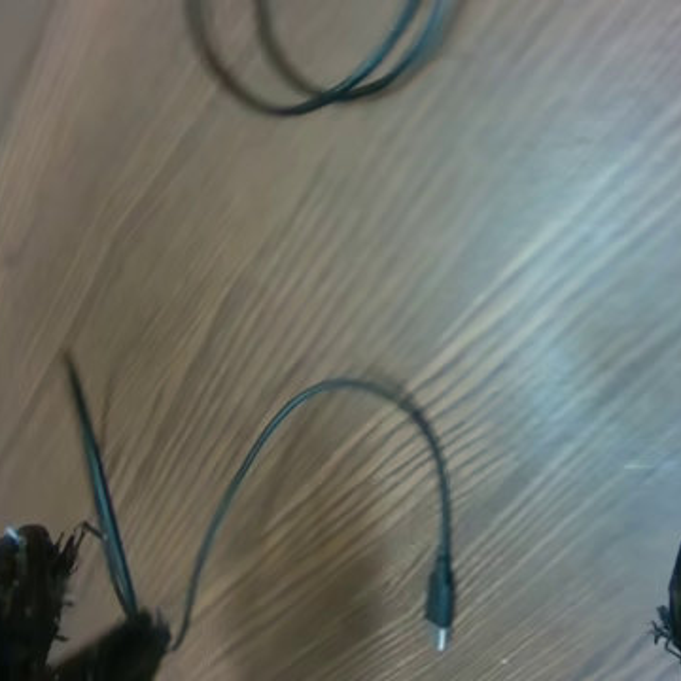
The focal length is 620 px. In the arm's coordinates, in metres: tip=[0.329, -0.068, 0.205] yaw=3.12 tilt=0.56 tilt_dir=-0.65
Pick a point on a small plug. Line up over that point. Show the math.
Small plug: at (439, 608)
Where the gripper would land: (587, 369)
Offset right in the image ≈ -0.071 m
Offset up in the image ≈ -0.138 m
Image right, in the arm's axes = (cos(yaw), sin(yaw)) = (cos(3.12), sin(3.12)) = (-1.000, 0.022)
Image up, in the arm's axes = (-sin(yaw), cos(yaw)) = (-0.022, -1.000)
Move = offset right × image right + offset up × image up = -0.071 × (-1.000, 0.022) + (-0.138) × (-0.022, -1.000) = (0.074, 0.136) m
New position = tip + move = (0.329, -0.068) + (0.074, 0.136) = (0.403, 0.068) m
Distance to move = √(0.074² + 0.136²) = 0.155 m
Already lined up (within 0.02 m)? 0.155 ≥ 0.02, so no
